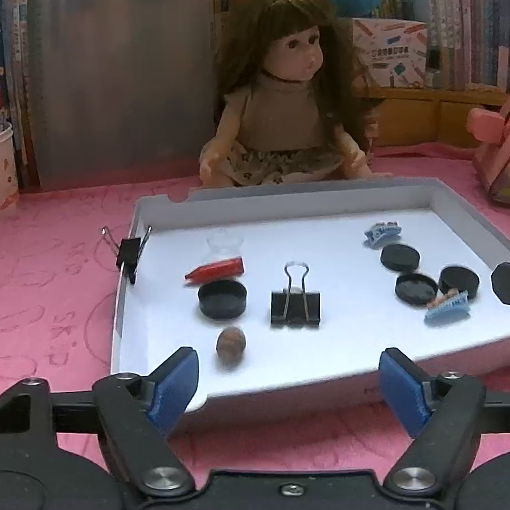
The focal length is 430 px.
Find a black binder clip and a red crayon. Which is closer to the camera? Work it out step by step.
Black binder clip: pixel (295, 304), depth ≈ 28.5 cm
Red crayon: pixel (216, 270), depth ≈ 31.4 cm
Comparison: 28.5 < 31.4
Answer: black binder clip
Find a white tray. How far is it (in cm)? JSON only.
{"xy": [475, 218], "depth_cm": 36.8}
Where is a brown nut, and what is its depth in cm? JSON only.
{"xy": [230, 344], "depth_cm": 24.7}
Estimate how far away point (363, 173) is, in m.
0.464
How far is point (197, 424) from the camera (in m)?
0.202
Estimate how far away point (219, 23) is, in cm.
44.9
